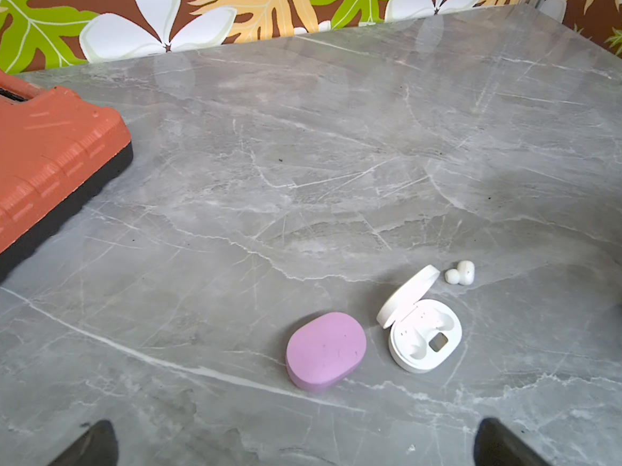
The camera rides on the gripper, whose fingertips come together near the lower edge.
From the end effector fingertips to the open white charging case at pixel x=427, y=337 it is twenty centimetres.
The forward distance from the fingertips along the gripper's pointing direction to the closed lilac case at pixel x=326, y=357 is twelve centimetres.
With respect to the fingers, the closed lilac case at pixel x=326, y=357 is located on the right.
